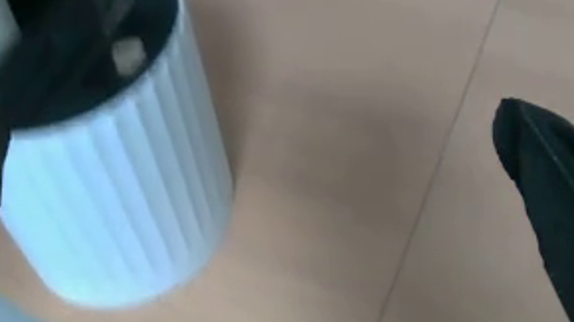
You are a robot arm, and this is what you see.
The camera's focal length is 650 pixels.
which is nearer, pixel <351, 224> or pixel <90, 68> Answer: pixel <90, 68>
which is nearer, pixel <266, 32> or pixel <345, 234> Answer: pixel <345, 234>
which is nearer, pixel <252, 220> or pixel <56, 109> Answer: pixel <56, 109>
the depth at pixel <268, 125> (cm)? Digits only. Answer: 54.1
